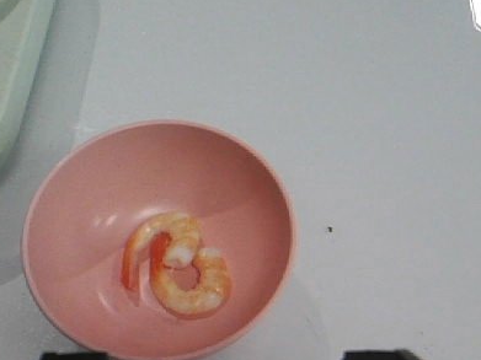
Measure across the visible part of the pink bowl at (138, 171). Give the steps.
True span ≈ 13.3 cm
Edge pixels: (22, 242), (294, 242)
Span in pixels = 294 - 22 = 272 px
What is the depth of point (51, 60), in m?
0.429
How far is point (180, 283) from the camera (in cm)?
33.9
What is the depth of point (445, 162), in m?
0.388
